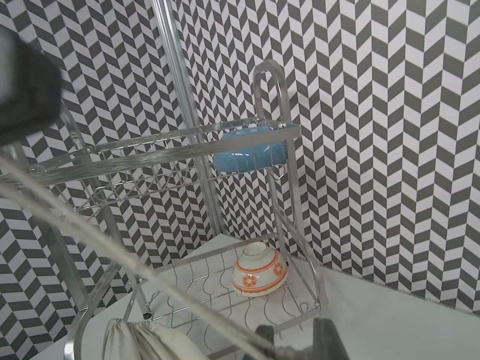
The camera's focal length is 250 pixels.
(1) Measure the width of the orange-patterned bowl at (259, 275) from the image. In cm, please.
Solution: 9.6 centimetres
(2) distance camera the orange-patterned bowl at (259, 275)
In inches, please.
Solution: 18.5 inches
